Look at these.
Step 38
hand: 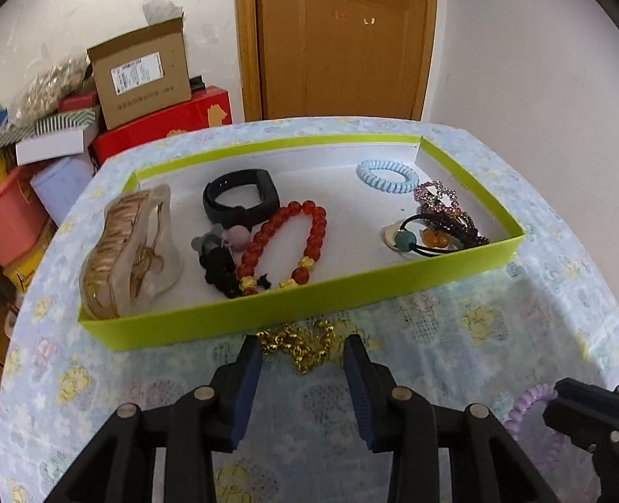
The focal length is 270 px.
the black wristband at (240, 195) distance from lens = 209 millimetres.
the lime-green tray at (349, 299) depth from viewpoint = 131 millimetres.
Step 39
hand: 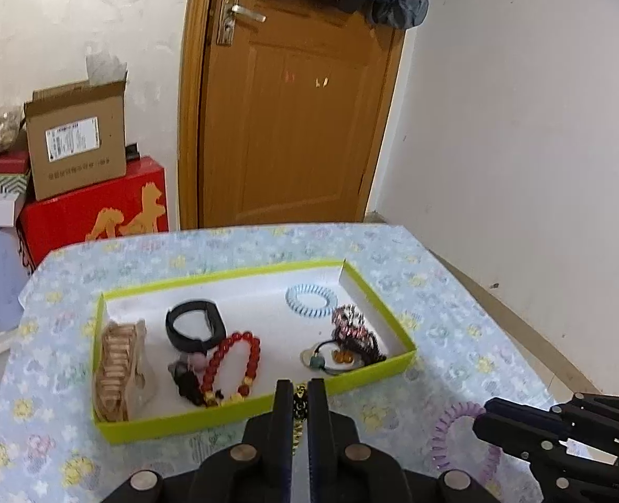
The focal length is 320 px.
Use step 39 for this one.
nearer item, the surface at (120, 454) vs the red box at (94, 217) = The surface at (120, 454).
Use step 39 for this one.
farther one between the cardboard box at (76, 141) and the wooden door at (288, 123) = The wooden door.
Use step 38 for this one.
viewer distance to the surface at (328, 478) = 81 millimetres.
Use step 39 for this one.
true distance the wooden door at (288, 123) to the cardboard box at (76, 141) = 705 millimetres.
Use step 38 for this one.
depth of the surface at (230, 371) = 85 millimetres.
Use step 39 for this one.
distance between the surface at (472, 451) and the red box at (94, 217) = 859 millimetres.
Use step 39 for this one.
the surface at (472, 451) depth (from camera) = 218 millimetres.
